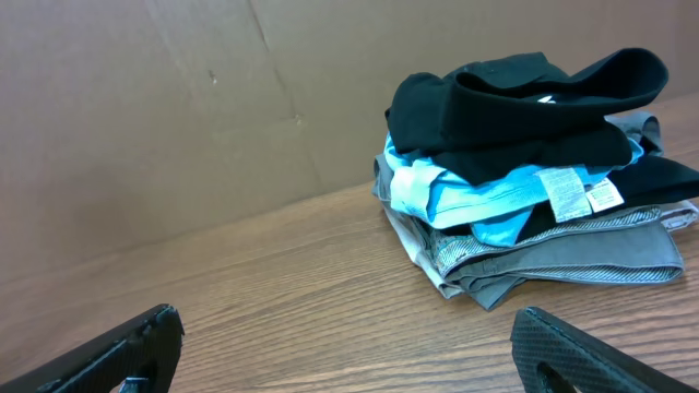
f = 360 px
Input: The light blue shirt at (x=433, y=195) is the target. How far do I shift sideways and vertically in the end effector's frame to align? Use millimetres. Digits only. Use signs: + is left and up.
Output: -74, -58
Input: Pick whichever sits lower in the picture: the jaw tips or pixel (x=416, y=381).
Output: pixel (x=416, y=381)
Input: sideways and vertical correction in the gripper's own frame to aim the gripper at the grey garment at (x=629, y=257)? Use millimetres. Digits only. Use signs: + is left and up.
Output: -229, -93
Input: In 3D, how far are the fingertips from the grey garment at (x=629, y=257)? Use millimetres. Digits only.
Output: 298
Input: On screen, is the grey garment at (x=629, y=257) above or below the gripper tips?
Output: above
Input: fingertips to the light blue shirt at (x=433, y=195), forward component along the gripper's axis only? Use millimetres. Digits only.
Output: 211
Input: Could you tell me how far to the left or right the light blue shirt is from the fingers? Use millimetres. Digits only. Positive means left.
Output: -74
